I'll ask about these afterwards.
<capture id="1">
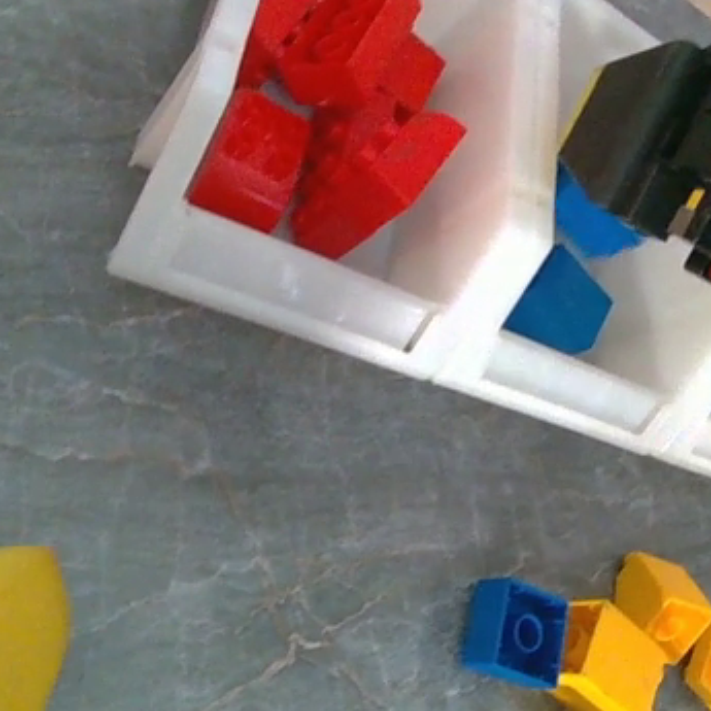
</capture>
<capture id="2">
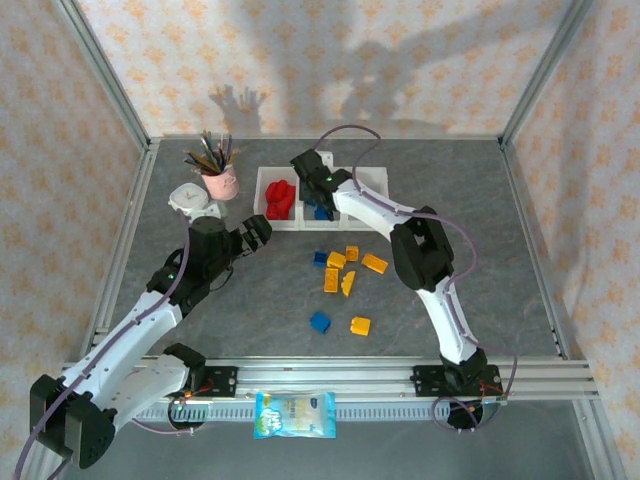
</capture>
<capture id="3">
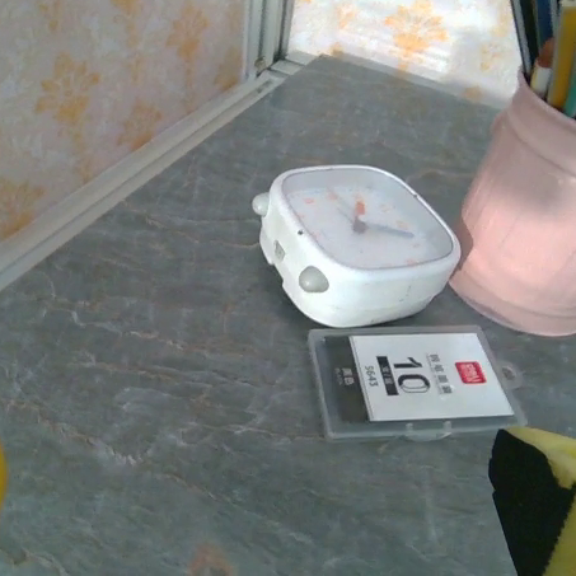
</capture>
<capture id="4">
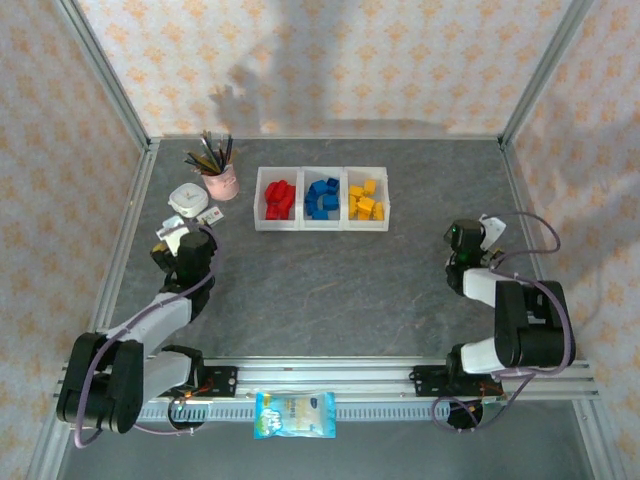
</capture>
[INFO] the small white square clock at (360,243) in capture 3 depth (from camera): 25.7 centimeters
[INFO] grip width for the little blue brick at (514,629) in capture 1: 3.8 centimeters
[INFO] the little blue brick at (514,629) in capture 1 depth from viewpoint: 29.5 centimeters
